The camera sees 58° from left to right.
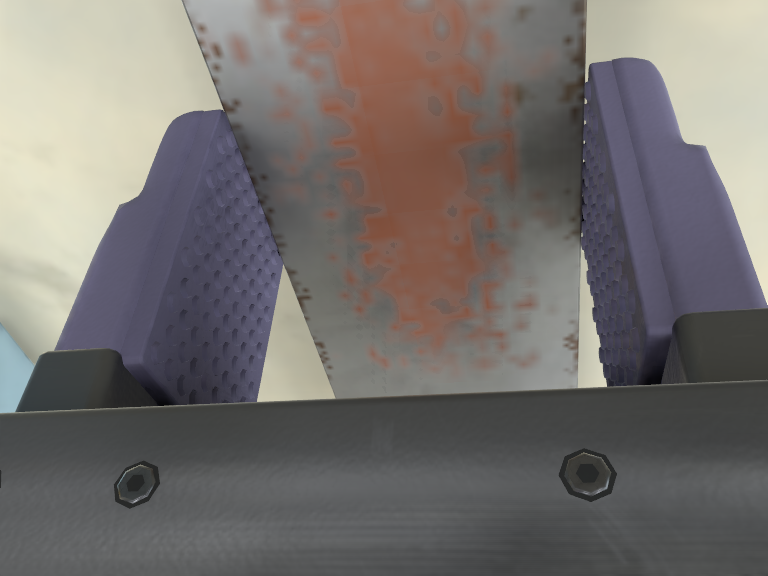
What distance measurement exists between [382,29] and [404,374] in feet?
0.284

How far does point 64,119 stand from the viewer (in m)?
0.164

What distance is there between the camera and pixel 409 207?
0.130 meters

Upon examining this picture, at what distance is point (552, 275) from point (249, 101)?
0.068m

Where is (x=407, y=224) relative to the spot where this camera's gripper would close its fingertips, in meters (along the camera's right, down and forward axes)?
(-0.001, 0.010, 0.004)

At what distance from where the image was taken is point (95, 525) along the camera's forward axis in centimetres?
6.7

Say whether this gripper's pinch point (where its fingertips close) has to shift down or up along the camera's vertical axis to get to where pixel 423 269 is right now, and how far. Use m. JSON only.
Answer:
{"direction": "down", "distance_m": 0.018}

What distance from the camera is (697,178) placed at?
0.292ft

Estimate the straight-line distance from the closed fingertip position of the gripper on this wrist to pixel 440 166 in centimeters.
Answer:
0.8

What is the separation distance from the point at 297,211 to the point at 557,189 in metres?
0.049

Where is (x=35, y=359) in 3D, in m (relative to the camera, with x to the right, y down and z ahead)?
(-0.117, 0.024, 0.235)

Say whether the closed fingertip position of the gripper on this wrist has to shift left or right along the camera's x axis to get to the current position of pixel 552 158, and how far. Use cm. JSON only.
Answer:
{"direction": "right", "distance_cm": 2.4}

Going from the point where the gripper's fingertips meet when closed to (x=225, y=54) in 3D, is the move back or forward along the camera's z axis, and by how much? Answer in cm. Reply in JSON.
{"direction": "back", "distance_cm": 1.8}

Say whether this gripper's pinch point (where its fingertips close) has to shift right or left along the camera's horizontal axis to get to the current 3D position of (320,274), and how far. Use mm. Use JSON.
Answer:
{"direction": "left", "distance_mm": 19}

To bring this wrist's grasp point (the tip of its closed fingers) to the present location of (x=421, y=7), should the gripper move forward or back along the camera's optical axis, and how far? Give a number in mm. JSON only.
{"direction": "back", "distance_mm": 27}

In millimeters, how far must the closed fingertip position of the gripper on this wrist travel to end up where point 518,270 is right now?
30

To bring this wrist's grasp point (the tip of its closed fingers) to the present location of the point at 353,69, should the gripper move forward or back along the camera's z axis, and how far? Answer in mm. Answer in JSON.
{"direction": "back", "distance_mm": 19}

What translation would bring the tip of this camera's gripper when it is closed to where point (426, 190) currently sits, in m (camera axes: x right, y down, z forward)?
(0.002, 0.004, -0.003)

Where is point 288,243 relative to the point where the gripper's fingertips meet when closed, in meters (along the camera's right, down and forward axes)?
(-0.025, 0.013, 0.010)

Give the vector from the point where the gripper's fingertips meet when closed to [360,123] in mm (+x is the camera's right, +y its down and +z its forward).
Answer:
(-10, -6, -12)
